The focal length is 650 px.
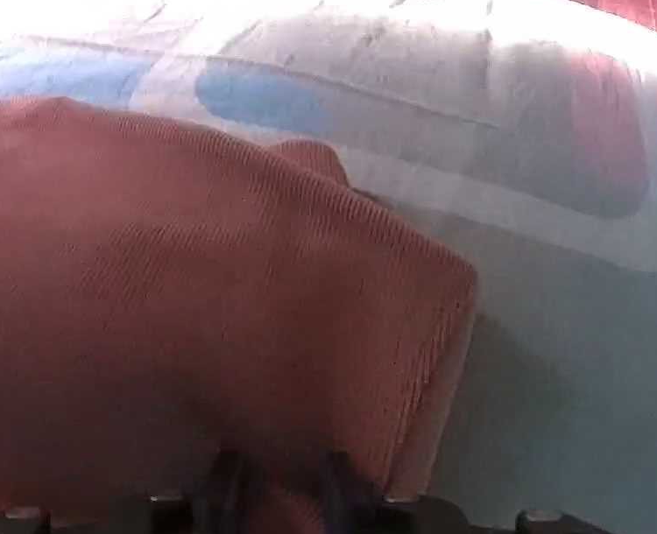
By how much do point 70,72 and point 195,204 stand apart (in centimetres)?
18.8

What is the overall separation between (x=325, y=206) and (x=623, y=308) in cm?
11.8

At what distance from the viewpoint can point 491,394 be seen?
0.625 feet

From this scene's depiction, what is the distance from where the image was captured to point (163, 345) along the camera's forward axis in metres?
0.14

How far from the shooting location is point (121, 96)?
28.6 cm

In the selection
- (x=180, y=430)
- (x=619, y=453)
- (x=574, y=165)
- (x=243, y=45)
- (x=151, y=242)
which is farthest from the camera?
(x=243, y=45)

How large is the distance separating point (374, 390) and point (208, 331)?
0.04 meters

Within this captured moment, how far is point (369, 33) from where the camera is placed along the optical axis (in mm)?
322

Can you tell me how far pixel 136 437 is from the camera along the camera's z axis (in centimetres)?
12.9

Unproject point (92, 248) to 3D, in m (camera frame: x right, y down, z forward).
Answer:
(-0.057, -0.005, 0.151)

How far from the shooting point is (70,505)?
12.0cm

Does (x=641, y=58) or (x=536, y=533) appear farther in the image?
(x=641, y=58)

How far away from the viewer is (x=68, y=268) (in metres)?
0.15

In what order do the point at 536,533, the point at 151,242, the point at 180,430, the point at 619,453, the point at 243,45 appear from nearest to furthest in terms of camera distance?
the point at 536,533 → the point at 180,430 → the point at 151,242 → the point at 619,453 → the point at 243,45

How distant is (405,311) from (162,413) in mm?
61

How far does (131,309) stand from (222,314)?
2.1cm

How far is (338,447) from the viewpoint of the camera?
0.13 metres

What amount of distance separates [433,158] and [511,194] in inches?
1.34

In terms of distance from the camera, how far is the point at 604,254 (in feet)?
0.75

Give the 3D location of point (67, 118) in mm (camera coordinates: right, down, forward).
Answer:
(-81, -48, 191)

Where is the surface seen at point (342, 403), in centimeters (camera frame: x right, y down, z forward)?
(0.3, 2.9, 13.9)

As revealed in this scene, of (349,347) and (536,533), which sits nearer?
(536,533)

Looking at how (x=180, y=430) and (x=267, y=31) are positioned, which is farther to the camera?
(x=267, y=31)
